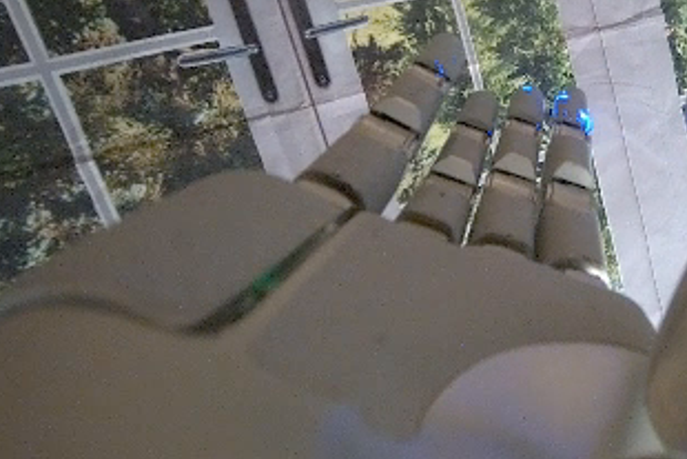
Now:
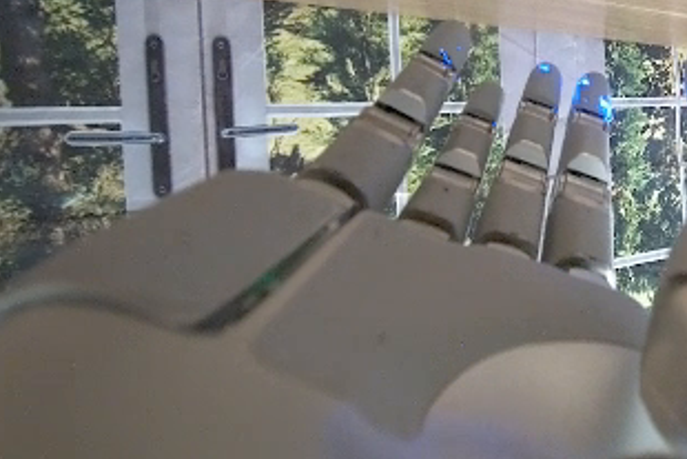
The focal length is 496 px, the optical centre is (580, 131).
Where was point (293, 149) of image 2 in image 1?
[369, 39]
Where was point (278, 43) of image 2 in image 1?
out of view
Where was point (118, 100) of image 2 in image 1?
[209, 19]
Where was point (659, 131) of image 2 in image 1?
out of view
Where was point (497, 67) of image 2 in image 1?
out of view
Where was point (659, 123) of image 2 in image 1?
out of view
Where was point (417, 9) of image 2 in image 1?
out of view
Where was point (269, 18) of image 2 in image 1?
out of view
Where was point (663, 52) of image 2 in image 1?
out of view
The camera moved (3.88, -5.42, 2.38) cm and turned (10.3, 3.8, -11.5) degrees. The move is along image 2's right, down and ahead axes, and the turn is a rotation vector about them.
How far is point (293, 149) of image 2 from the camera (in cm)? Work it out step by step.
Match in image 1: (369, 39)
Lens distortion: small, but non-square pixels can throw off triangulation
Depth by eye ≈ 46.1 cm
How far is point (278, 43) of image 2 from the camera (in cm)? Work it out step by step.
Match in image 1: out of view, so can't triangulate
Depth by eye ≈ 45.2 cm
